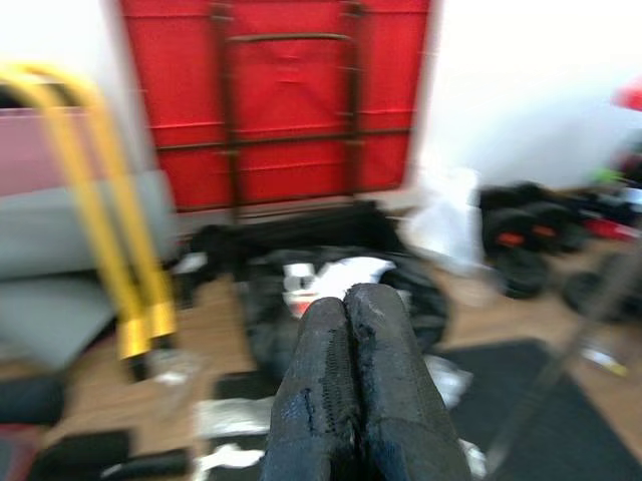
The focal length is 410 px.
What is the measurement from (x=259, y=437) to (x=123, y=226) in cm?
62.2

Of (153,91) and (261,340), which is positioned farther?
(153,91)

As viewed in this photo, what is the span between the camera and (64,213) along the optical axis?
3.246ft

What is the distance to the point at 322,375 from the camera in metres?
0.07

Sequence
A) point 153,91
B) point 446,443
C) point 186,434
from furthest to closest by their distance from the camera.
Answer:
point 153,91 > point 186,434 > point 446,443

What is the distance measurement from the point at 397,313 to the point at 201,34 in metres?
1.16

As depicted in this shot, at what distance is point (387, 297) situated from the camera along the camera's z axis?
3.55 inches

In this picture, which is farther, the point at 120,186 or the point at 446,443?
the point at 120,186

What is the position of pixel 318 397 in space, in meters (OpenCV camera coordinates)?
(-0.001, 0.024, 0.063)

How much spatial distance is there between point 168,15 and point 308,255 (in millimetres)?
707

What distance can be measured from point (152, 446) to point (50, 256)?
0.52m

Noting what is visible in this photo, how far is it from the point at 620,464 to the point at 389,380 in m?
1.17

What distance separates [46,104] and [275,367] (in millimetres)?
725

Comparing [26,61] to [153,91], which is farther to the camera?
[153,91]

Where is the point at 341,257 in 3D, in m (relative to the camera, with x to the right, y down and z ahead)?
(0.038, 0.045, 1.109)

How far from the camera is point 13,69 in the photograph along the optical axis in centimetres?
79.1

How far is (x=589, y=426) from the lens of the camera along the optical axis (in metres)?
0.97

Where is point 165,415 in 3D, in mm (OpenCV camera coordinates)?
(-389, 418, 962)

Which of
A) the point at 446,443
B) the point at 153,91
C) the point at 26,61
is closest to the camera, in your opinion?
the point at 446,443

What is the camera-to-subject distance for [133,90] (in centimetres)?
107.6

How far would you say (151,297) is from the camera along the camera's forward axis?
116.1 centimetres

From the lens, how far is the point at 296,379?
67mm

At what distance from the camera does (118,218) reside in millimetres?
1028
